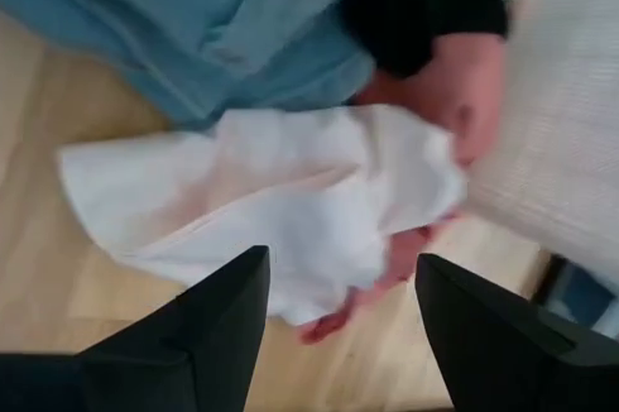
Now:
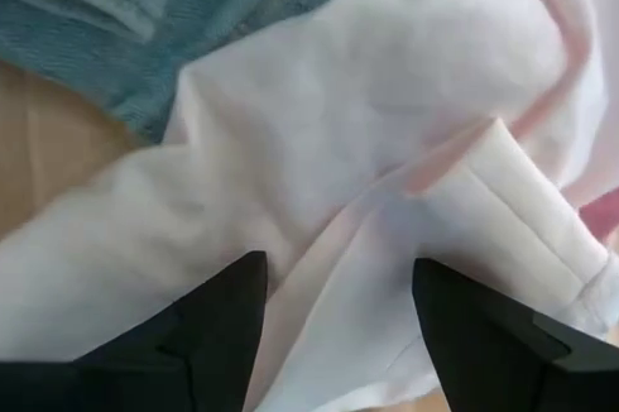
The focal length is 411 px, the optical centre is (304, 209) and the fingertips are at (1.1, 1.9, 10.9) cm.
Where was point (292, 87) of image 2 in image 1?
[267, 137]
